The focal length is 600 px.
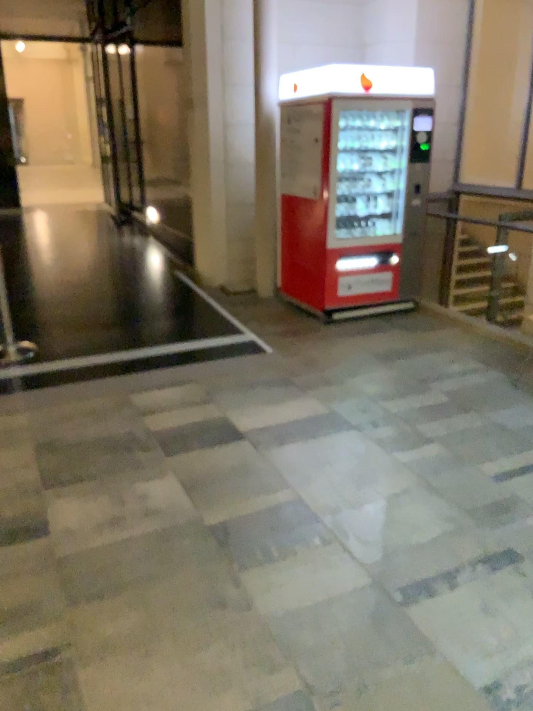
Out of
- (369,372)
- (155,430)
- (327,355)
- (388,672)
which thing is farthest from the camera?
(327,355)

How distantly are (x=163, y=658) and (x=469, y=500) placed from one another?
1.50 metres

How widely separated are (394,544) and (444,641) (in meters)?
0.50

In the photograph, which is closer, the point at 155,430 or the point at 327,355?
the point at 155,430

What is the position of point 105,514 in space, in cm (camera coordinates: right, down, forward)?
(-70, 72, 262)

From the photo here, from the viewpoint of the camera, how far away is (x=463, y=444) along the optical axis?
318 centimetres

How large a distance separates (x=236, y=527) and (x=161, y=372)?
185cm

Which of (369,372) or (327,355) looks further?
(327,355)

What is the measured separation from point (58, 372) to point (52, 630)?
7.85 feet

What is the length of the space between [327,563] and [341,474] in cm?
65

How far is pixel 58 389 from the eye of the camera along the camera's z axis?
12.9 feet

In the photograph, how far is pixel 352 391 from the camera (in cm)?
386

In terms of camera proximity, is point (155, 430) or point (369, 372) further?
point (369, 372)

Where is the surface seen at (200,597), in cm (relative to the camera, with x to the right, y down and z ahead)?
(-23, 89, 215)

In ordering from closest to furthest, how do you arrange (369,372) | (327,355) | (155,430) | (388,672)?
1. (388,672)
2. (155,430)
3. (369,372)
4. (327,355)

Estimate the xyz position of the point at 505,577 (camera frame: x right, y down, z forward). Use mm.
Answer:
(884, 848, 2225)

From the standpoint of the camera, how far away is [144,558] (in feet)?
7.71

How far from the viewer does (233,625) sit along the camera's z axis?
202cm

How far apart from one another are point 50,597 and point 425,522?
59.1 inches

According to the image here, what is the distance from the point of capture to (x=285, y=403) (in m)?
3.70

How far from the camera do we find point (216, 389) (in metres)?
3.90

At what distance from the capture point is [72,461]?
3.05m

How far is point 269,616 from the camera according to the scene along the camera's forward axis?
206cm
